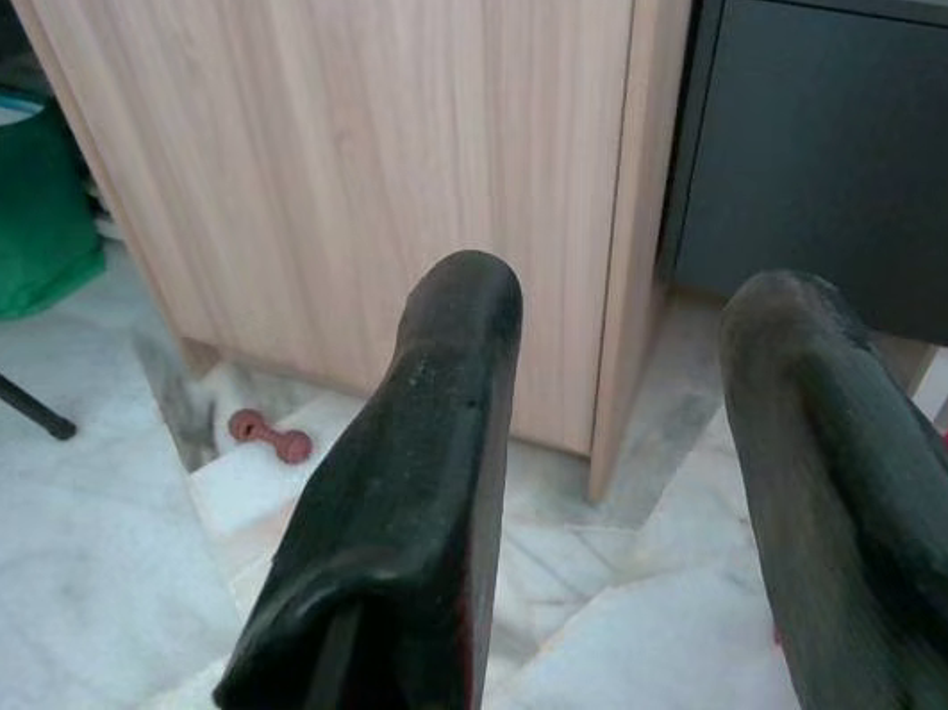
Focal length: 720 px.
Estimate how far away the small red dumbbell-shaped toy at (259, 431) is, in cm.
88.7
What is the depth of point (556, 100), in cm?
52.0
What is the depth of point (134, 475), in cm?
81.6
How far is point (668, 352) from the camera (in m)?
1.00
